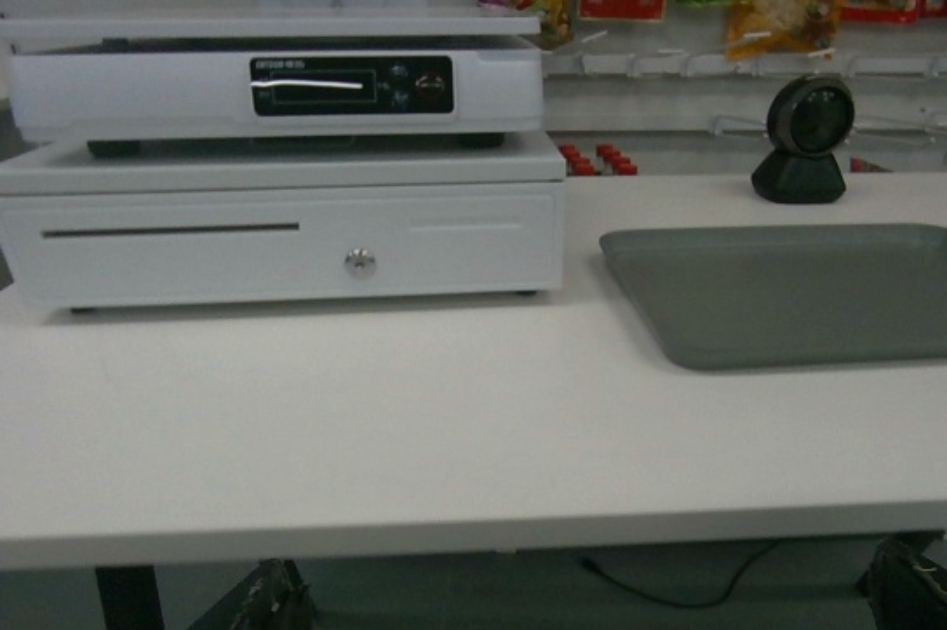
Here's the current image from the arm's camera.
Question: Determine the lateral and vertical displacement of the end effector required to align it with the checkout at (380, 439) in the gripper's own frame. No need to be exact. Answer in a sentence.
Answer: The sideways and vertical offset from the gripper's axis to the checkout at (380, 439) is 81 millimetres left and 140 millimetres down.

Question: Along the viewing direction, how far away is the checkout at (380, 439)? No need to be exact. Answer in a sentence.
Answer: Seen from the camera, the checkout at (380, 439) lies at a depth of 392 millimetres.

